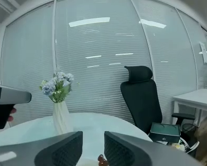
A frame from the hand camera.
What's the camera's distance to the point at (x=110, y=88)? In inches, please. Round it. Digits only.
32
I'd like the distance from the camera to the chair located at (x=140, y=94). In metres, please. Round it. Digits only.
0.68
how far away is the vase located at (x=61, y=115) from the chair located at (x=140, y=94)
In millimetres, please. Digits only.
646
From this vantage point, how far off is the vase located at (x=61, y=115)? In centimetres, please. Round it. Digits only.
24
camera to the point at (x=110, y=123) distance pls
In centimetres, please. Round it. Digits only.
49
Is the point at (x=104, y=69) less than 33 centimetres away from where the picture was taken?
no
